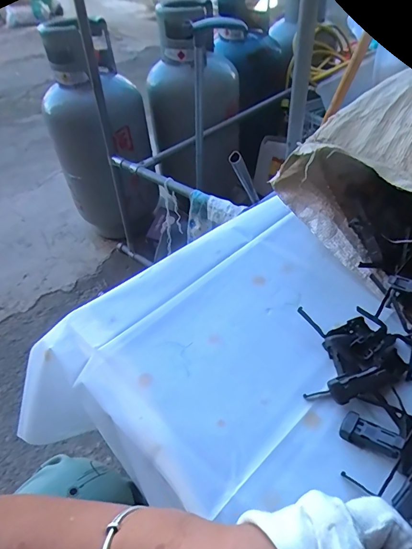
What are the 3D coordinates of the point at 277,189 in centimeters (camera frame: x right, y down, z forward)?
(9.2, -11.0, 48.8)

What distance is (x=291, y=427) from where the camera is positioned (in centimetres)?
31.5

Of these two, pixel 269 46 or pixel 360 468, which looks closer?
pixel 360 468

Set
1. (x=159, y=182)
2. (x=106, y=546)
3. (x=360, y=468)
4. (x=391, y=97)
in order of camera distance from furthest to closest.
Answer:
1. (x=159, y=182)
2. (x=391, y=97)
3. (x=360, y=468)
4. (x=106, y=546)

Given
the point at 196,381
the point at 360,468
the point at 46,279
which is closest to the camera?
the point at 360,468

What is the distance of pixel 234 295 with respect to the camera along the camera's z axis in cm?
42.1

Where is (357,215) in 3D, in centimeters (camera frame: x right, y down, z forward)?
(17.7, -6.8, 43.9)

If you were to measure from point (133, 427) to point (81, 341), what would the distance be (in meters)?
0.114

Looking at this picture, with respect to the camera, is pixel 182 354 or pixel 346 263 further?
pixel 346 263

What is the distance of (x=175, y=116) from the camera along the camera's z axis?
1253 millimetres

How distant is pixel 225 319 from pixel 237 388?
81 millimetres

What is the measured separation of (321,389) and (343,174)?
11.32 inches

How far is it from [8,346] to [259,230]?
35.27 inches

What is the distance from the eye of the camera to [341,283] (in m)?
0.418

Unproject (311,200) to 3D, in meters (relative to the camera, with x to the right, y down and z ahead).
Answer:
(0.129, -0.091, 0.464)

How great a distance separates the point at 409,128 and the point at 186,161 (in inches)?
31.19

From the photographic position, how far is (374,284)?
40.7cm

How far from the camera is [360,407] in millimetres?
321

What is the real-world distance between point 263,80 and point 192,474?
1529mm

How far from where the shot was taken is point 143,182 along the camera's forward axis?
1.185 metres

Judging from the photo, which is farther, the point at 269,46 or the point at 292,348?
the point at 269,46

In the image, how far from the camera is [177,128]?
1.300 meters

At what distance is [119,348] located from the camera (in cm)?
37.6
